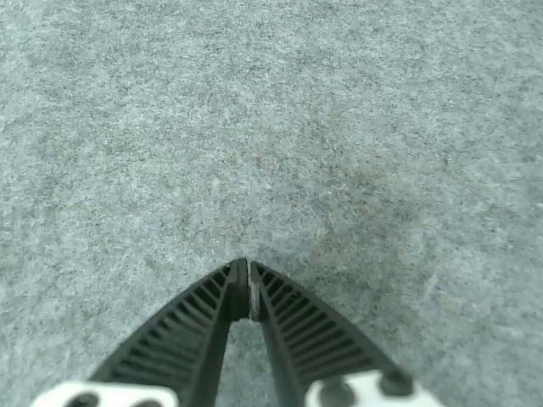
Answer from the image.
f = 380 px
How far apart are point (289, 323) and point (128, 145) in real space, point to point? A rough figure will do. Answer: 14 cm
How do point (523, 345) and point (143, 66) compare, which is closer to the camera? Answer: point (523, 345)
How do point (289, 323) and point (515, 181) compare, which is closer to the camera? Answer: point (289, 323)
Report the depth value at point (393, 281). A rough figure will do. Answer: 17 cm
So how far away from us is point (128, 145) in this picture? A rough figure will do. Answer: 19 cm
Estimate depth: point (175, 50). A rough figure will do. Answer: 22 cm
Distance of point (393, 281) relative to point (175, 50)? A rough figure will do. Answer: 17 cm
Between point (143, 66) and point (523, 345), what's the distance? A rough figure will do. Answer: 23 cm
